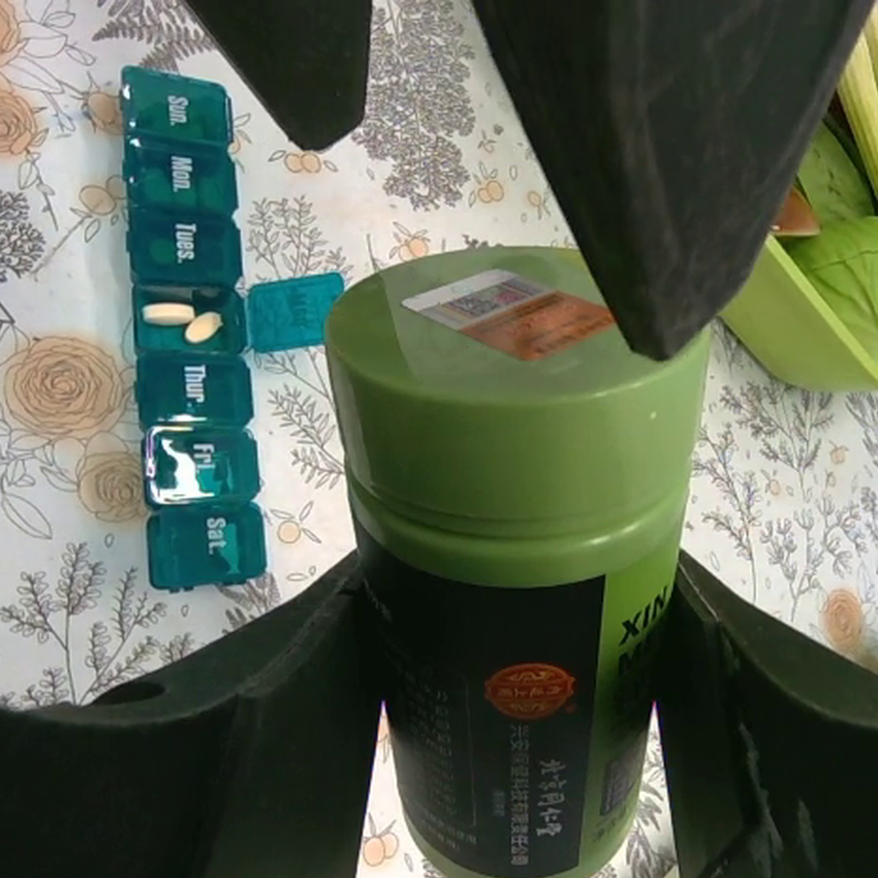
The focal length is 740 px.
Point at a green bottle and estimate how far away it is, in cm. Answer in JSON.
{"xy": [501, 564], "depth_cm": 8.9}
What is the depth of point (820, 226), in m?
0.445
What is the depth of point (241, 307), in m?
0.288
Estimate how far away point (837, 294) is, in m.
0.399
